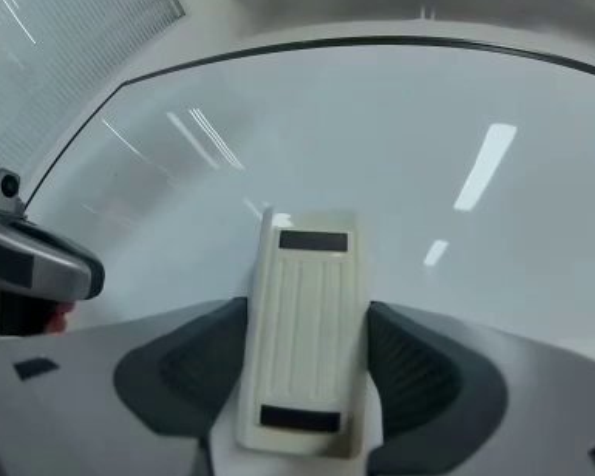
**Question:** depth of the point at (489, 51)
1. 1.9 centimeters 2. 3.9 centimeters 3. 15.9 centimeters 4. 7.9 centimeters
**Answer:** 3.

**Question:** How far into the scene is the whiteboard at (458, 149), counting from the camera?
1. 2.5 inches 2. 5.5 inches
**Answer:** 2.

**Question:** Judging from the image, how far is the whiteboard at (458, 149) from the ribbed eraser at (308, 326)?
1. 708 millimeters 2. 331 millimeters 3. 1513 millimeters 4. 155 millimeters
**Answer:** 4.

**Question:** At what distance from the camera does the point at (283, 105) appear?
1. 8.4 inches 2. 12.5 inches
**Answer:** 1.

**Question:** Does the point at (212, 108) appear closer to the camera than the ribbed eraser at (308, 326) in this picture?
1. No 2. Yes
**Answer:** 1.

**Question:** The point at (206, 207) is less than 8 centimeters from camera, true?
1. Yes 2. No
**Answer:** 2.

